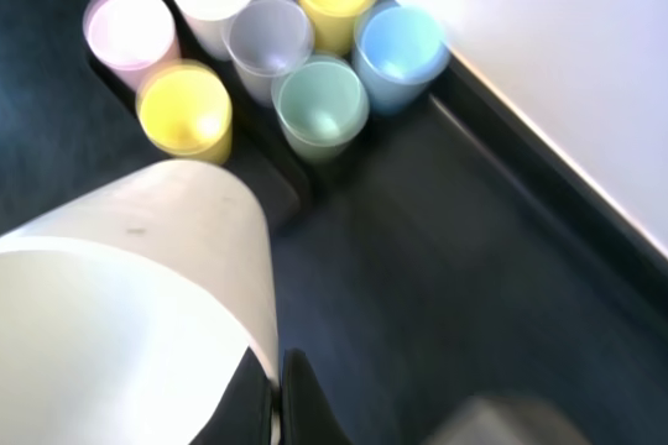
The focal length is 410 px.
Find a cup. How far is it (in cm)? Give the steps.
Location: (401, 57)
Opposite edges: (358, 73), (443, 35)
Apparent span = sqrt((443 - 358)^2 + (73 - 35)^2) = 93 px
Real span ≈ 7.9 cm
Distance from the camera = focal length * real span / apparent span = 410 * 7.9 / 93 = 34.8 cm
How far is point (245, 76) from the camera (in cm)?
35.1
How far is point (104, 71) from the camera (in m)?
0.432
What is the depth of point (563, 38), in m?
0.301
